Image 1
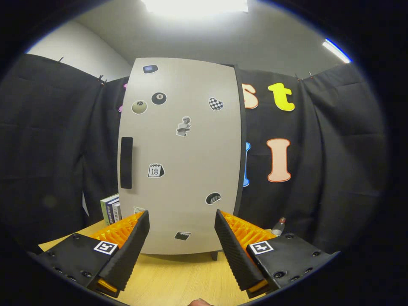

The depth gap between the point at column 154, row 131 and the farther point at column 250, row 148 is 50.7 centimetres.
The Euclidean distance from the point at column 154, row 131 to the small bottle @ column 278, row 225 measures 66.5 centimetres.
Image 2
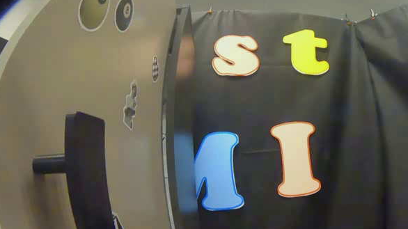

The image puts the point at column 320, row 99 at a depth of 80.2 centimetres.
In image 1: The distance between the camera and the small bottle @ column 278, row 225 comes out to 48.9 centimetres.
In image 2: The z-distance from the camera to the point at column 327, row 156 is 72.6 centimetres.
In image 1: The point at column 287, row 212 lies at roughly 74.0 centimetres from the camera.
